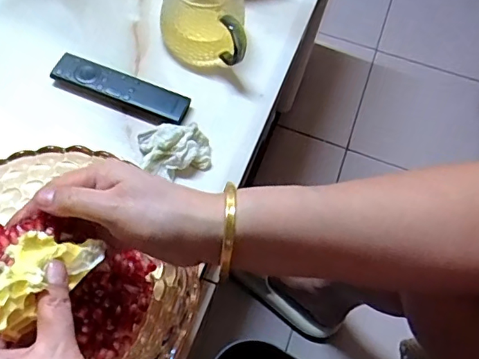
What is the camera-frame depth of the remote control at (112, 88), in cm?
56.5
